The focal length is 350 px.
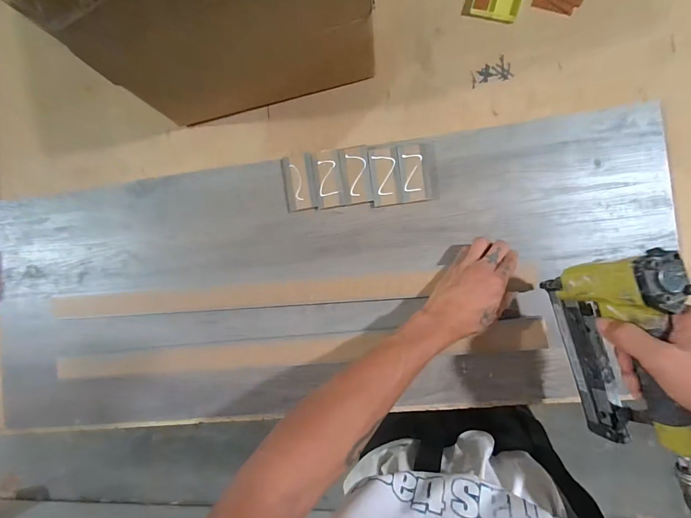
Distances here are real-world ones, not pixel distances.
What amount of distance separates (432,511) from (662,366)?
23.8 cm

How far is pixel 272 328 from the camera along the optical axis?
503 mm

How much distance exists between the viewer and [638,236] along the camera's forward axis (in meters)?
0.44

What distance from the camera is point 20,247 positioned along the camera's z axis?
55.1cm

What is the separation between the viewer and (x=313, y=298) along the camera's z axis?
48.6cm

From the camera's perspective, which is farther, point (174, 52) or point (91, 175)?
point (91, 175)

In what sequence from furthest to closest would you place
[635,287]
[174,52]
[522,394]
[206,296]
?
[206,296] > [522,394] > [174,52] > [635,287]

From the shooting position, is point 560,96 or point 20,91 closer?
point 560,96

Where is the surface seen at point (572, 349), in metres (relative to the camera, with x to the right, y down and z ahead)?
(0.252, 0.101, 0.380)

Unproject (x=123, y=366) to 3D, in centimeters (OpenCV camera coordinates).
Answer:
(-33.8, 16.4, 53.4)

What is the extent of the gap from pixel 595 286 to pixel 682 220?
0.805 feet

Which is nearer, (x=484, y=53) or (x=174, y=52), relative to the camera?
(x=174, y=52)

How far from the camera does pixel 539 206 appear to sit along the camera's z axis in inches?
18.05

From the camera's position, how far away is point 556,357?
44.7 cm

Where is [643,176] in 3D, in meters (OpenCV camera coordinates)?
(0.385, -0.106, 0.442)

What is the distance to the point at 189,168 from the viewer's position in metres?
0.55

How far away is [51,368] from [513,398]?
676 millimetres

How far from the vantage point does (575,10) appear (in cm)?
47.0

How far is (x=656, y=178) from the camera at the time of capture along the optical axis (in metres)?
0.44

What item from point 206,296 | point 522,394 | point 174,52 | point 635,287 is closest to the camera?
point 635,287

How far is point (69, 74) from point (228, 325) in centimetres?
42.3

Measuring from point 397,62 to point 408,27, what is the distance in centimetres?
5.4

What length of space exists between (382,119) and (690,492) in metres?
0.51
